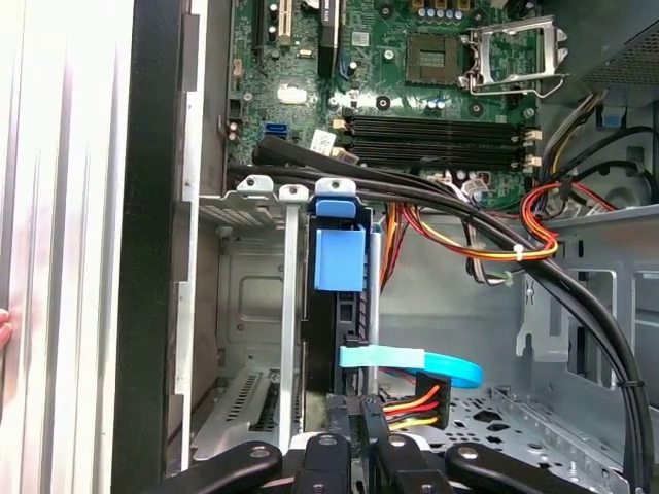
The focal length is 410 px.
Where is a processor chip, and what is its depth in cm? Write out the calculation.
Location: (430, 64)
Edges: (407, 59), (457, 59)
Size in the image = 457 − 407 = 50 px
Real size ≈ 4.0 cm
Distance = focal length × real size ÷ size in the image = 410 × 4.0 ÷ 50 = 32.8 cm
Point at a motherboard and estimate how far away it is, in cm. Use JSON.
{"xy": [357, 79], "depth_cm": 31.8}
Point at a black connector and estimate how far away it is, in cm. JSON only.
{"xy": [426, 381], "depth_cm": 18.3}
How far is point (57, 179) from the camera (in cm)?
32.4
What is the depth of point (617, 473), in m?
0.197
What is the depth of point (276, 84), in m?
0.315
